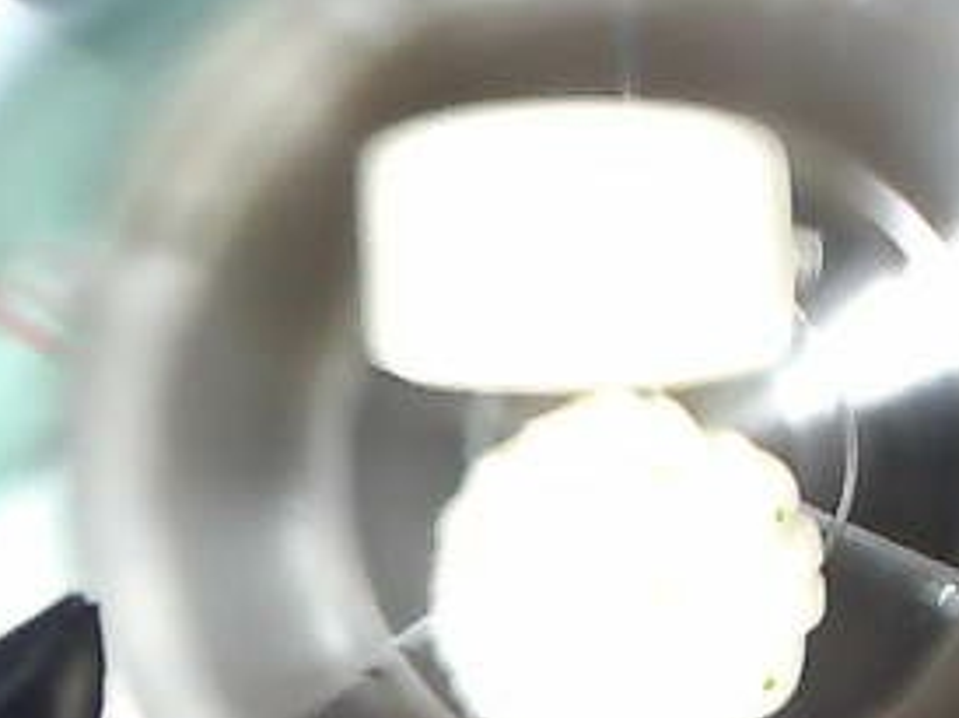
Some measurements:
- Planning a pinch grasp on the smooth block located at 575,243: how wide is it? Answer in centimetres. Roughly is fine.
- Edge to edge, the smooth block located at 575,243 spans 4 cm.
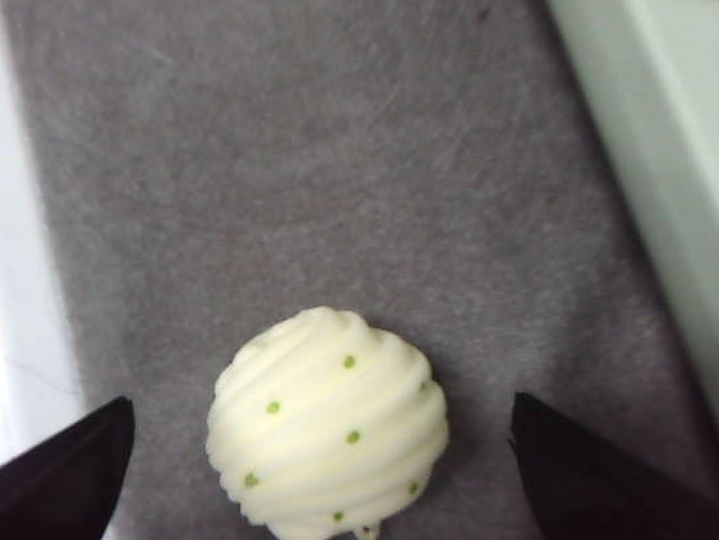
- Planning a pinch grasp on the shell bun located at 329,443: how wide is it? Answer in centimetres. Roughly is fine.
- Edge to edge, the shell bun located at 329,443 spans 5 cm.
